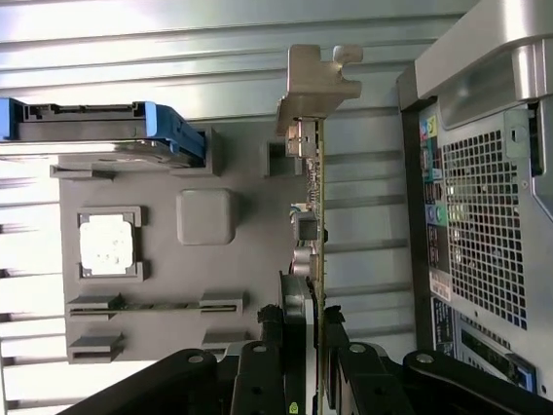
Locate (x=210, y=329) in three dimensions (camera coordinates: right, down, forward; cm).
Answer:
(-5.8, 10.7, 33.8)

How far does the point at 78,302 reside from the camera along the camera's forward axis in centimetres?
31.7

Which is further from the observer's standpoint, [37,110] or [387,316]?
[387,316]

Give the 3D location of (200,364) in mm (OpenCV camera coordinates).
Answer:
(-20, 40, 98)

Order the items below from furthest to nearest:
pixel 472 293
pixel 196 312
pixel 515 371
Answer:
pixel 196 312 > pixel 472 293 > pixel 515 371

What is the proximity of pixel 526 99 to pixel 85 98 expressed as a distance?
0.33 metres

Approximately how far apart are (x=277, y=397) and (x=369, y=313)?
0.923 ft

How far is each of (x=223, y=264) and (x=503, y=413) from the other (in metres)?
0.27

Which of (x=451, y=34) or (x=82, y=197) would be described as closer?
(x=451, y=34)

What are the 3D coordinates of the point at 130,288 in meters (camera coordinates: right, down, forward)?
(-0.128, 0.071, 0.336)

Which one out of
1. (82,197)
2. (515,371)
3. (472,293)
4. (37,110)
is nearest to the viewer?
(37,110)

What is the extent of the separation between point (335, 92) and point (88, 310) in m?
0.28

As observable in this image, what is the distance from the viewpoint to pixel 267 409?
0.08 meters

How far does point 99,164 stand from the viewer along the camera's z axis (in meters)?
0.26

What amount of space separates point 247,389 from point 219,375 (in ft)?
0.06

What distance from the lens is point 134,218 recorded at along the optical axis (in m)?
0.33

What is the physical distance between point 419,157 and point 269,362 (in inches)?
10.52

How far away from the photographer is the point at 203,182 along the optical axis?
0.34 m

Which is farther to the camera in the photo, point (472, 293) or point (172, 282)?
point (172, 282)

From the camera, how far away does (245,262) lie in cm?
33.8

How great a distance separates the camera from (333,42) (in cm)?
33.8

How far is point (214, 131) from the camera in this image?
0.31m

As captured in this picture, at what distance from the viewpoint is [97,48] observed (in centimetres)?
33.8
